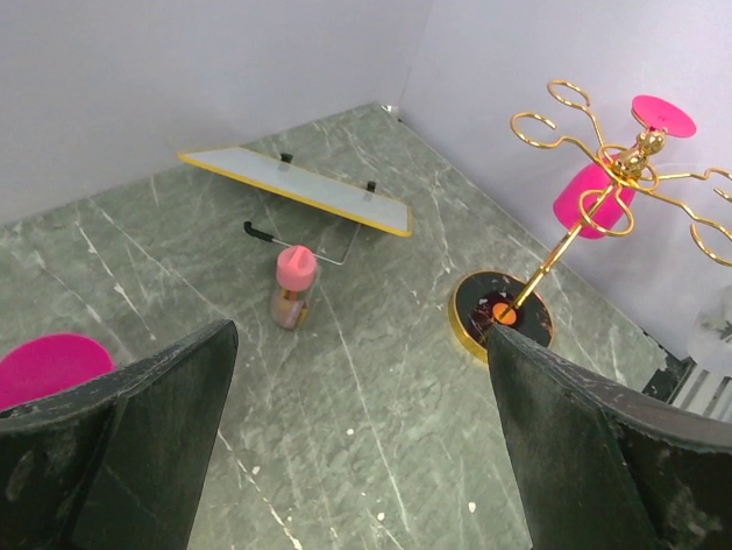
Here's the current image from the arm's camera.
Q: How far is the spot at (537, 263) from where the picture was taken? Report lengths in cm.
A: 76.1
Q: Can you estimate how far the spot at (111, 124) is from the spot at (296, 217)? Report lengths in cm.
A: 27.2
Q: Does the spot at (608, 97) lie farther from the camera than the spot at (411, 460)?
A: yes
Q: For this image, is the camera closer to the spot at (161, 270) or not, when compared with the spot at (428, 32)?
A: yes
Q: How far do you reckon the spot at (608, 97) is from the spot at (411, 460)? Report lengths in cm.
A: 57.4
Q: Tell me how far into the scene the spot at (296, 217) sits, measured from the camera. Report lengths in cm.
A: 69.8
